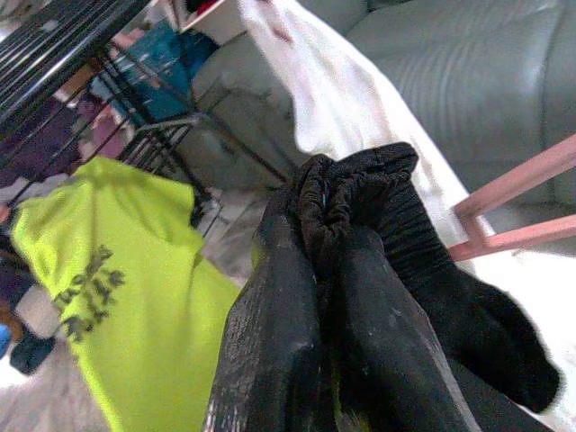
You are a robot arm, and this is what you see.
What depth would a depth sensor at the camera report for the black cloth at <361, 198> (inches)?

3.6 inches

What depth would a depth sensor at the camera report for the surface at <175, 24> (inches)?

42.0 inches

What depth would a depth sensor at the camera report for the surface at <160, 57> (inches)?

42.5 inches

What depth would a depth sensor at the camera report for the surface at <517, 64> (inches)?

22.4 inches

What depth would a depth sensor at the camera report for the surface at <63, 69> (inches)?

11.2 inches

